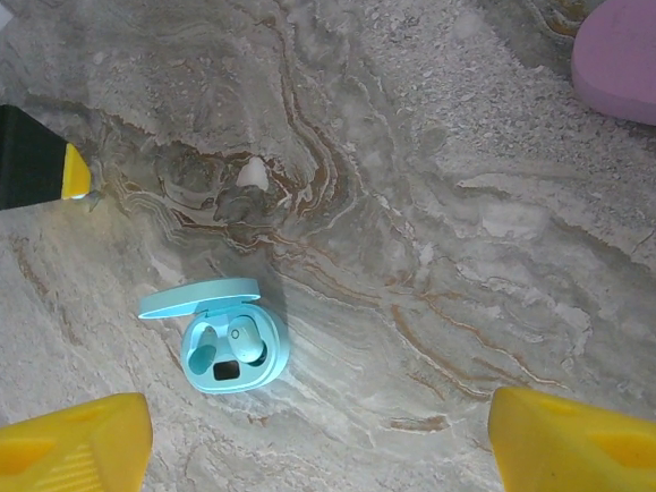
As the camera sees it, getting the light blue charging case seen at <237, 291> to the earbud seen at <244, 339> takes a move of 0.0 inches to the right, 0.9 inches down and 0.7 inches forward.
As the camera sees it, getting the light blue charging case seen at <237, 291> to the lid seen at <189, 299> takes a move of 0.7 inches to the left, 0.1 inches down and 0.1 inches back.
